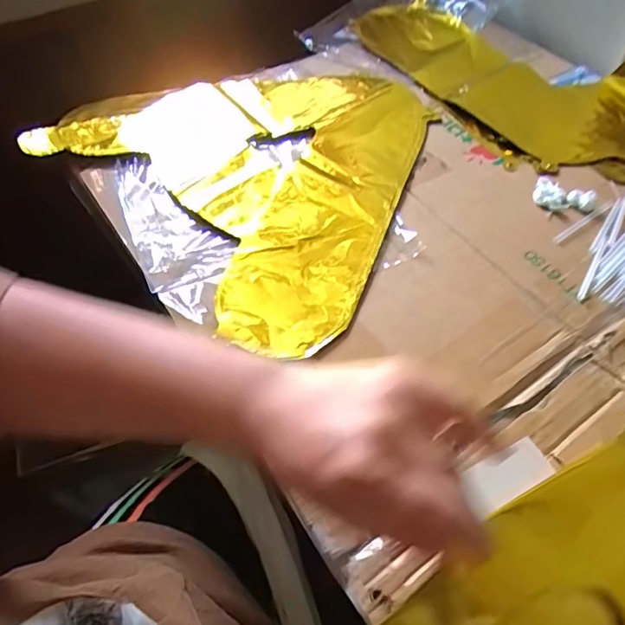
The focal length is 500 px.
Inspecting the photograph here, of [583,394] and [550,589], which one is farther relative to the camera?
[583,394]

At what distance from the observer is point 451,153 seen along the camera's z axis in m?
0.52

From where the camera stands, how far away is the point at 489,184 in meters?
0.50

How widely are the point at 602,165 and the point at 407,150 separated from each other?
20.2 cm

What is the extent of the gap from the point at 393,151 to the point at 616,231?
223 millimetres

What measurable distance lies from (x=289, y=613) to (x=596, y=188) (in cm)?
50.6

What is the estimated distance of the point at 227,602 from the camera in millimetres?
409

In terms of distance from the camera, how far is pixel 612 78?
1.982ft

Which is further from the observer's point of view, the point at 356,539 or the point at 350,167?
the point at 350,167

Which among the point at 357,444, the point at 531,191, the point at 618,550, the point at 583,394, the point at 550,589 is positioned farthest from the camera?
the point at 531,191

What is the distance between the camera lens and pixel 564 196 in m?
0.48

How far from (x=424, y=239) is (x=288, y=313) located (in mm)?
145

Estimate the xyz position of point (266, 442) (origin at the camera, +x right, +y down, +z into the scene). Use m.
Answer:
(-0.022, 0.062, 0.236)

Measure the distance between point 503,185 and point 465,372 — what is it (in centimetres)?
22.3

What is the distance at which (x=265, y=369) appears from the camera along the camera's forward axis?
0.856 ft

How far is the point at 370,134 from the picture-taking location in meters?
0.53

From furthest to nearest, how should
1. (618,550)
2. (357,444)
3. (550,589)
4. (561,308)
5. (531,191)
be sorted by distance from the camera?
(531,191) → (561,308) → (618,550) → (550,589) → (357,444)

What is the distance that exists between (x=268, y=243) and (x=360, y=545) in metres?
0.25

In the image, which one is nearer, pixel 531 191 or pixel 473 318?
pixel 473 318

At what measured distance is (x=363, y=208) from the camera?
461 millimetres

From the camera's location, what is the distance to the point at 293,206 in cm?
46.1

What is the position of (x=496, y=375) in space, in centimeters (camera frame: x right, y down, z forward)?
(13.7, 4.7, 37.2)

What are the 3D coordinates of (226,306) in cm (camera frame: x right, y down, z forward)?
(-6.9, -0.5, 40.2)
